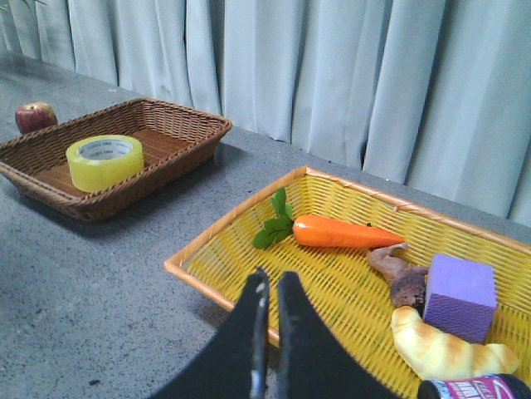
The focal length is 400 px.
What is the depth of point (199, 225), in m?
0.58
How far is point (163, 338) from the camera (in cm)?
41.6
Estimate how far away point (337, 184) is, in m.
0.58
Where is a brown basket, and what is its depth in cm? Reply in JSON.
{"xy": [179, 136], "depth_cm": 79.1}
